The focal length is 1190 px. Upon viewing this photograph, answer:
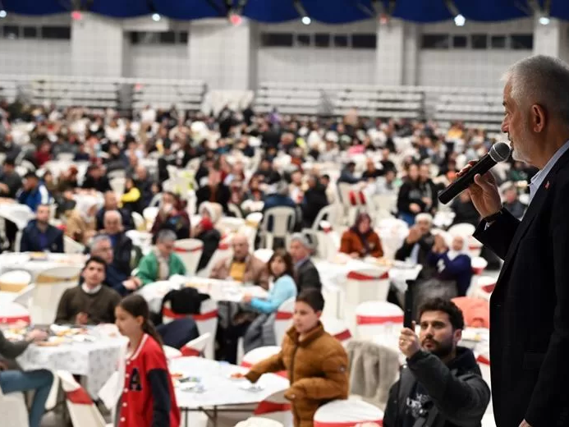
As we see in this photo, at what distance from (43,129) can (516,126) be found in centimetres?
2233

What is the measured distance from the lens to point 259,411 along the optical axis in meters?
6.62

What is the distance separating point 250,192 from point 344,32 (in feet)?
65.0

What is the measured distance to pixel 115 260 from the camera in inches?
407

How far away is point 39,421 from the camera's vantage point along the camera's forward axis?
7.17 meters

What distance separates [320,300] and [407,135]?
21759 mm

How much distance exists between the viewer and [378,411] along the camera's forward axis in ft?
19.7

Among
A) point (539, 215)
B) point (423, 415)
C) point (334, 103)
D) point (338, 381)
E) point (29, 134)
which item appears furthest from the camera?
point (334, 103)

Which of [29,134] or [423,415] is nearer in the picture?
[423,415]

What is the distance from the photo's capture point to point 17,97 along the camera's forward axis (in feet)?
119

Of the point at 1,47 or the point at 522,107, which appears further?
the point at 1,47

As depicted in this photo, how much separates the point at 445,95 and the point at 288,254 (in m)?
24.8

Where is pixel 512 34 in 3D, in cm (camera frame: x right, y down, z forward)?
(648, -507, 3358)

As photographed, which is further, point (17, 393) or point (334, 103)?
point (334, 103)

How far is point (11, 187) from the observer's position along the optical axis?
1556cm

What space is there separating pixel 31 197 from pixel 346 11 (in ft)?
64.7

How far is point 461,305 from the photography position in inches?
326

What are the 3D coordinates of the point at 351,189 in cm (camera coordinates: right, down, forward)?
(97, -35, 1713)

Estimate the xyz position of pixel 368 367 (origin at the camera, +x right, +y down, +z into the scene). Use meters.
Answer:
(0.54, 1.00, 7.67)

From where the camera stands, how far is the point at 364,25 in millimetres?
35038

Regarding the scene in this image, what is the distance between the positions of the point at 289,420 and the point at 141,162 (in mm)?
14838

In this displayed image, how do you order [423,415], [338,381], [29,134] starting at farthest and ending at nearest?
[29,134] → [338,381] → [423,415]

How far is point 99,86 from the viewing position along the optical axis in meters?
35.7
